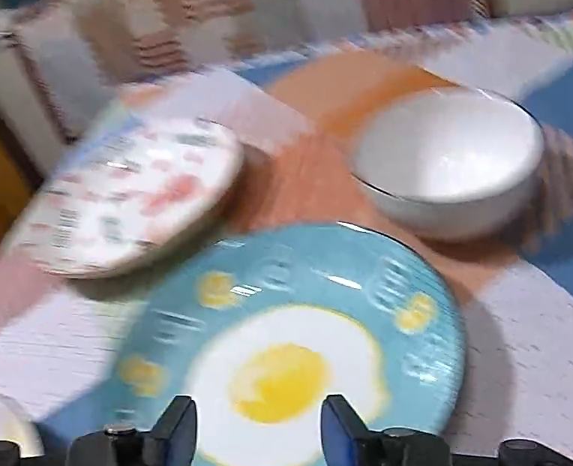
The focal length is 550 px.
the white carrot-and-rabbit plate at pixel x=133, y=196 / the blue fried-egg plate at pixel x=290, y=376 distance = 26.6 cm.
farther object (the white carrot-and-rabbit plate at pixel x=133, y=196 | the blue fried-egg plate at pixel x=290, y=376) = The white carrot-and-rabbit plate.
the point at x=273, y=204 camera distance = 43.5 cm.
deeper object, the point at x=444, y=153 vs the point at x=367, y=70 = The point at x=367, y=70.
